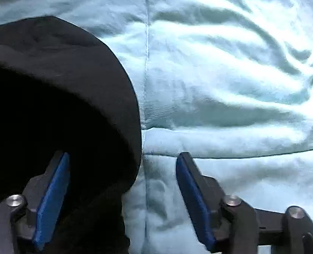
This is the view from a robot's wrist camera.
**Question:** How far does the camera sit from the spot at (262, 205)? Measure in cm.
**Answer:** 17.9 centimeters.

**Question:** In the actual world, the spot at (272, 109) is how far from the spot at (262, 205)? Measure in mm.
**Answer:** 88 millimeters.

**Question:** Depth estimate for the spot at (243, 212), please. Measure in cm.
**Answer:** 7.7 centimeters.

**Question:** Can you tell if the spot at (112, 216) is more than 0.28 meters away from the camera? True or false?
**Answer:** False.

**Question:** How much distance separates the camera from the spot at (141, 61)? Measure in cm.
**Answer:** 22.0 centimeters.

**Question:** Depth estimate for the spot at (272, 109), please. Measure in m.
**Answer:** 0.199 meters.

